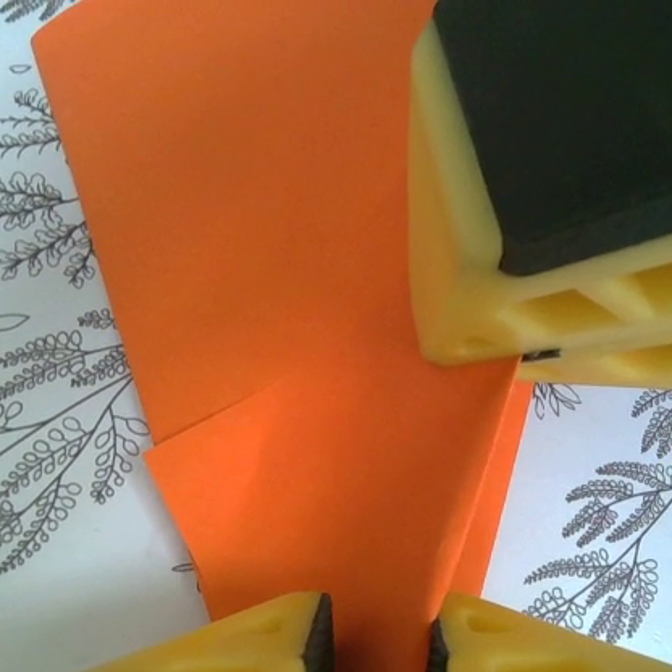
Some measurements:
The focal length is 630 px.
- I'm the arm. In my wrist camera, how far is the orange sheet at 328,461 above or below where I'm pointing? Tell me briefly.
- Moving 0.013 metres up aligns it.
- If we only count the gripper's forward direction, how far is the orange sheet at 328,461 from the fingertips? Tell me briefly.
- Approx. 0.024 metres.
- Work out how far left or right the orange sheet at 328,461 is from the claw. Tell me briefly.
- Maybe 0.008 metres to the left.
